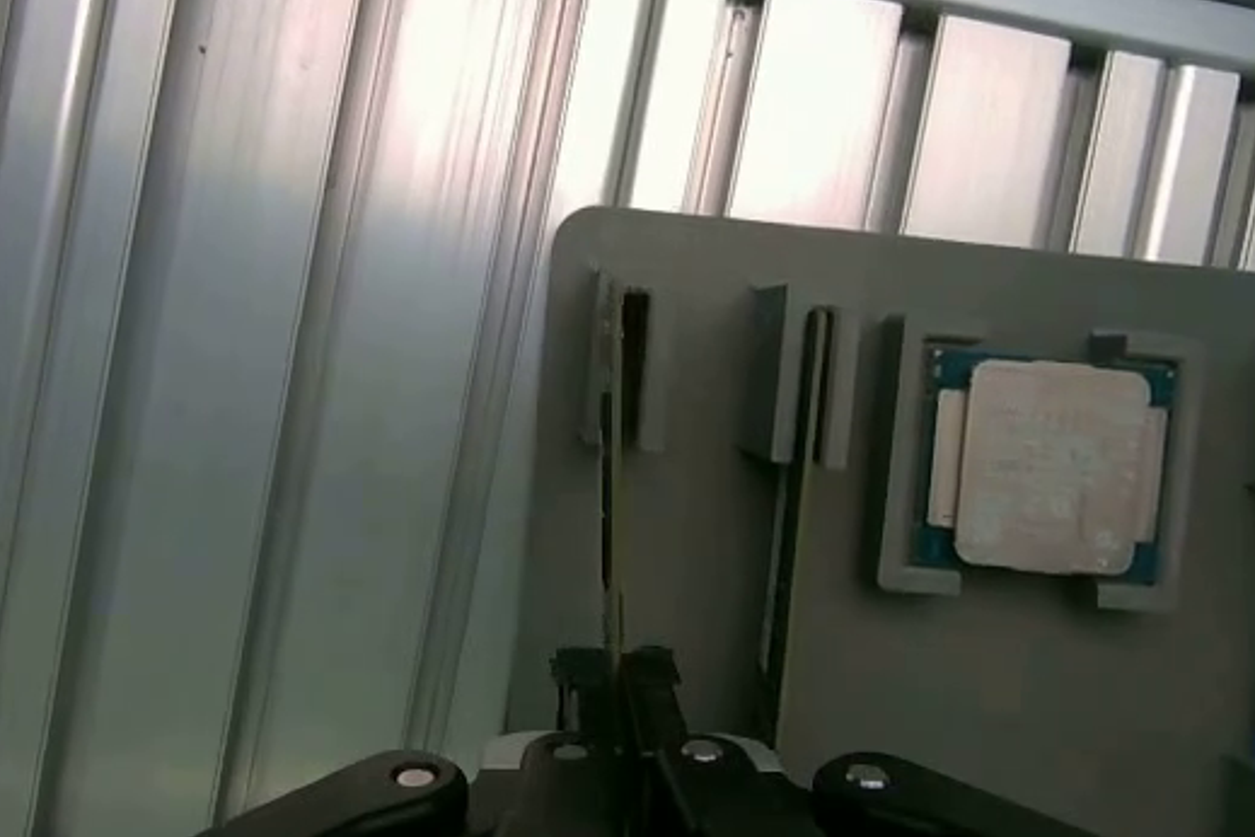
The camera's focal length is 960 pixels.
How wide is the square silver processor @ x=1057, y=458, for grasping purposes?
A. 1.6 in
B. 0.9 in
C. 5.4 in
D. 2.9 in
A
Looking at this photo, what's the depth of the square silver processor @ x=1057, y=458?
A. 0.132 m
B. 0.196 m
B
